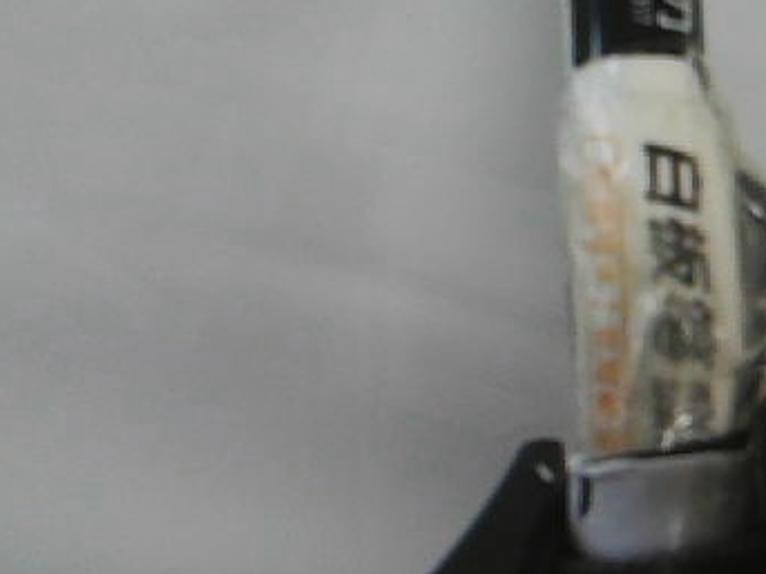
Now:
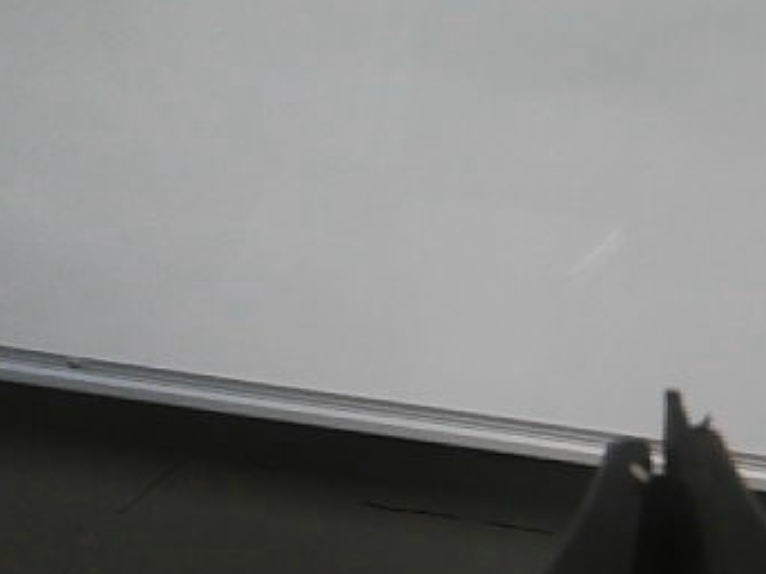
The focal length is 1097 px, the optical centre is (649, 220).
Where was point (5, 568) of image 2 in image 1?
out of view
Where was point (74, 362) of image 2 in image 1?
out of view
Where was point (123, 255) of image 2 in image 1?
out of view
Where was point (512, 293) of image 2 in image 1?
out of view
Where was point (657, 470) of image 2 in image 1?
on the gripper
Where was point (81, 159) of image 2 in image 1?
out of view
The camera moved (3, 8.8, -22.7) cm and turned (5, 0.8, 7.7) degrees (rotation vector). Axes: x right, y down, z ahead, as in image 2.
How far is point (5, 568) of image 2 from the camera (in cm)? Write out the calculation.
Same point in image 1: out of view, so can't triangulate
Depth by eye ≈ 113.0 cm
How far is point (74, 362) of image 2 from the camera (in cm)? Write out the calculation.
Same point in image 1: out of view, so can't triangulate
Depth by eye ≈ 49.8 cm
